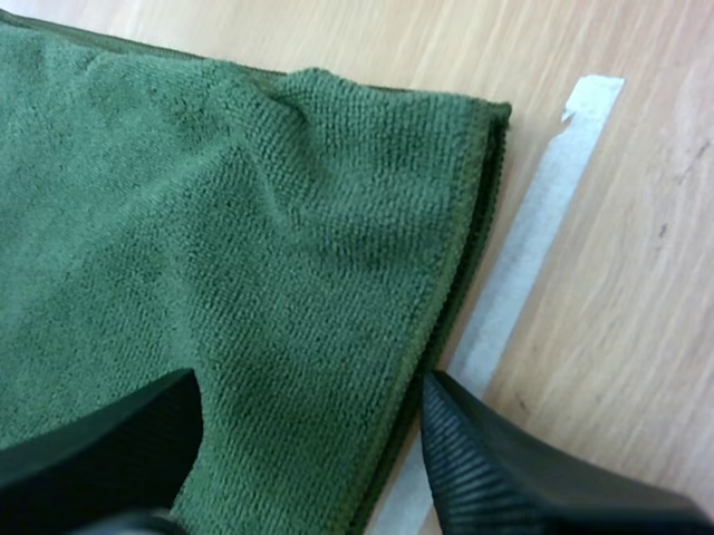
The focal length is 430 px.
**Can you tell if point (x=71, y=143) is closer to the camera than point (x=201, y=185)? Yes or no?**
No.

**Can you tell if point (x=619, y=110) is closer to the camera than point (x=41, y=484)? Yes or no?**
No.

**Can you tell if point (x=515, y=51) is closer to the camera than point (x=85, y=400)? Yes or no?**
Yes.

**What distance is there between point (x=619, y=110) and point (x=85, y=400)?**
Approximately 21.3 cm.

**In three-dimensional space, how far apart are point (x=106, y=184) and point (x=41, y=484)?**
Approximately 16.1 cm.

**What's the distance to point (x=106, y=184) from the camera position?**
Approximately 19.0 cm.

